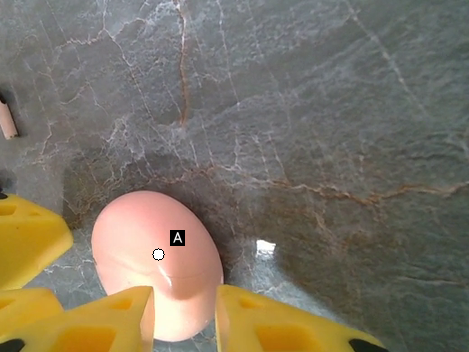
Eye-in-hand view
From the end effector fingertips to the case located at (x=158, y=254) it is 14 mm.
